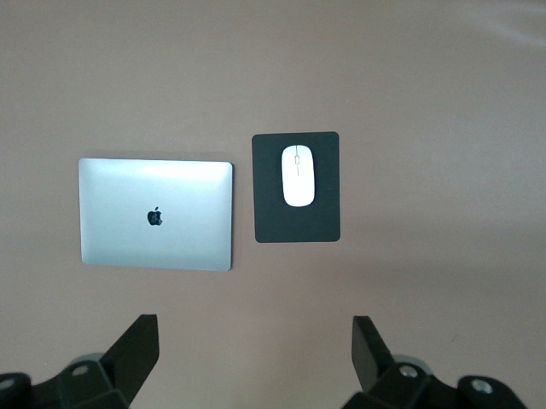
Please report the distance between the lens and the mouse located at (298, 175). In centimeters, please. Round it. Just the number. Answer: 61
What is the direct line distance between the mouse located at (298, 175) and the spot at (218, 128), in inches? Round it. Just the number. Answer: 7
